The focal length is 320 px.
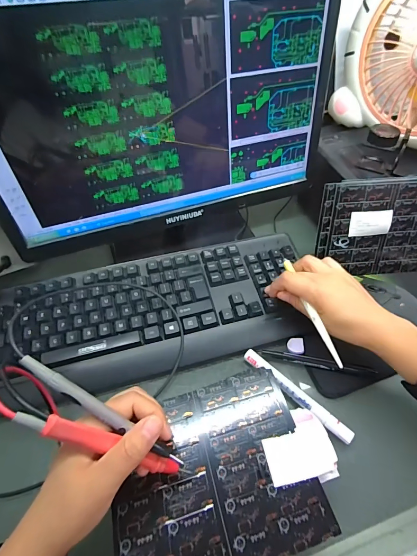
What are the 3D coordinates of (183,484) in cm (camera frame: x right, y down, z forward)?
(-2.0, 17.4, 27.4)

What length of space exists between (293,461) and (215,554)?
0.092 meters

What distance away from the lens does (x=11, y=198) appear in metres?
0.371

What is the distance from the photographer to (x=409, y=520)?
312 mm

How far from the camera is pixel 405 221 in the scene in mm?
439

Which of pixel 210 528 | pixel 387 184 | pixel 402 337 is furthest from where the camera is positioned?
pixel 387 184

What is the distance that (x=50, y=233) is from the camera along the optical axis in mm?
418

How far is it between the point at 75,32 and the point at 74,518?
0.398 metres

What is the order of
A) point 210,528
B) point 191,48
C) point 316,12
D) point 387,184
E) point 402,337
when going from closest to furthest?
point 210,528, point 402,337, point 316,12, point 387,184, point 191,48

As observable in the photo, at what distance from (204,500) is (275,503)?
0.059m

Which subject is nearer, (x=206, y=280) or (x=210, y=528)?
(x=210, y=528)

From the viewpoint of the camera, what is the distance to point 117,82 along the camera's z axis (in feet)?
1.094

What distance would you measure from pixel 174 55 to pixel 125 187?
1.546 feet

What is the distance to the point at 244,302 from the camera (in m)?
0.419

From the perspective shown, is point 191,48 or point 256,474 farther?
point 191,48

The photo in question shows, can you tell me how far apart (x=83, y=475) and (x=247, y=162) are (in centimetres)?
39.7

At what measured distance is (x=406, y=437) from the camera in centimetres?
35.2

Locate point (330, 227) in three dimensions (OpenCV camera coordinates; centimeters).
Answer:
(17.4, -7.2, 44.0)

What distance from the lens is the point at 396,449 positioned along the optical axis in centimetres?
35.2

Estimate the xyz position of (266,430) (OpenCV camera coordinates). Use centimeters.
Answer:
(5.5, 14.3, 30.0)

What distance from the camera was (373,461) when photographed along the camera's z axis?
0.355m

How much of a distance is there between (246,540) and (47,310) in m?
0.325
